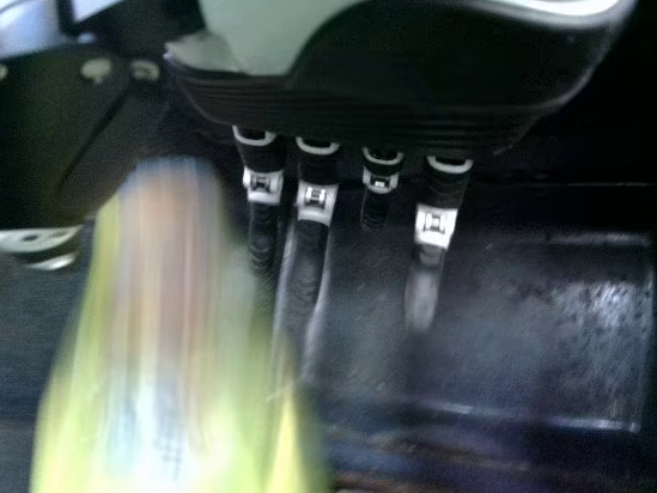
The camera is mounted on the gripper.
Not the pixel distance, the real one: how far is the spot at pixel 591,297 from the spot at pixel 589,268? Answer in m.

0.019 m.

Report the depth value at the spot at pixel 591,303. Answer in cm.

24.5 cm.

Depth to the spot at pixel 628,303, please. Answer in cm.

23.1 cm.

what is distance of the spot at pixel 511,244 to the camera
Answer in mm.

279 mm.

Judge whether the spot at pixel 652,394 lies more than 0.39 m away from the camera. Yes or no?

No.

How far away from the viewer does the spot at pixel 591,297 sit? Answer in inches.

9.7 in.

